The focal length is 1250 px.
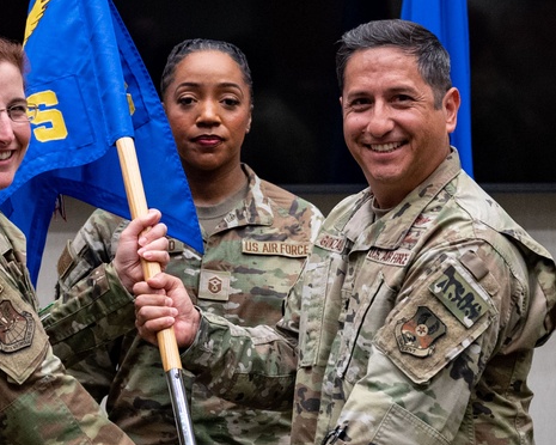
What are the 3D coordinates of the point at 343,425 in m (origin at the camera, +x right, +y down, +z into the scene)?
(0.10, 0.30, 1.88)

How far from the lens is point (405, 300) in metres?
1.90

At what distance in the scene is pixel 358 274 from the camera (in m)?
2.06

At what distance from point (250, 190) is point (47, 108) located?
467mm

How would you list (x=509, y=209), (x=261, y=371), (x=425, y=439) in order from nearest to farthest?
(x=425, y=439) < (x=261, y=371) < (x=509, y=209)

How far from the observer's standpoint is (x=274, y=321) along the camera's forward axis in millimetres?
2553

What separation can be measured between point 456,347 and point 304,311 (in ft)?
1.37

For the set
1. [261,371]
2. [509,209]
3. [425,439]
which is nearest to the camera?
[425,439]

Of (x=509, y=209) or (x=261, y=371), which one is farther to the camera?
(x=509, y=209)

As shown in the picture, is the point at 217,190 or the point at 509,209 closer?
the point at 217,190

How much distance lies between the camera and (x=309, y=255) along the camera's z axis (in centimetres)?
228

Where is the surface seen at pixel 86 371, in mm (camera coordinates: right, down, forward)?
(-396, 308, 2570)

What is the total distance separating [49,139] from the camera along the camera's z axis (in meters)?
2.49

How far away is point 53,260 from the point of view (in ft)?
12.1

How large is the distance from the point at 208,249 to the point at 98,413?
2.28ft

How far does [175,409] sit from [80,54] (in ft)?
2.48

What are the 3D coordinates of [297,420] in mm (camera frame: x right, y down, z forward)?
(33, 341, 2163)

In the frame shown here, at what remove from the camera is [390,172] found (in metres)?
2.05

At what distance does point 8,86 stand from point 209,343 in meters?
0.64

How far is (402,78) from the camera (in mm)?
2057

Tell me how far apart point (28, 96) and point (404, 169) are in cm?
86

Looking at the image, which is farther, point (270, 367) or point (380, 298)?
point (270, 367)

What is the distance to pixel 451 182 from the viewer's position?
2.05m
